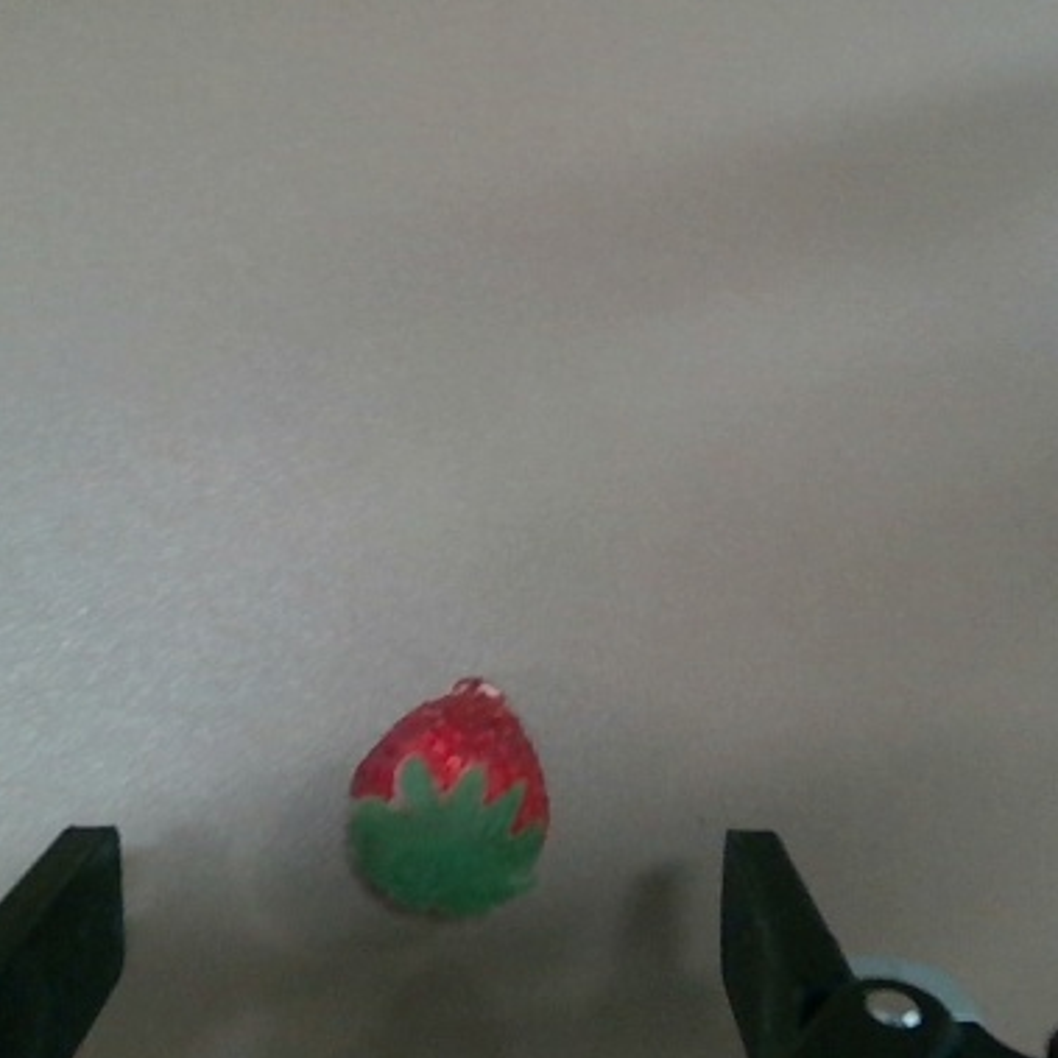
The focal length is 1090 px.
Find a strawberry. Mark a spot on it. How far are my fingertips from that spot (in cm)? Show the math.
Where the fingertips would meet: pixel (423, 859), depth ~ 16.4 cm
Strawberry: pixel (450, 802), depth ~ 16.1 cm
Ahead = object depth - fingertip depth = 16.1 - 16.4 = -0.3 cm
Right of the fingertips ~ 0.4 cm
Down from the fingertips ~ -1.0 cm
Distance = sqrt(ahead**2 + right**2 + down**2) = sqrt((-0.3)**2 + 0.4**2 + (-1.0)**2) = 1.1 cm
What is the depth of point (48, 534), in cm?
17.9
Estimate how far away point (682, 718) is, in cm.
19.4
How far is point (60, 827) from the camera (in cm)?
16.7
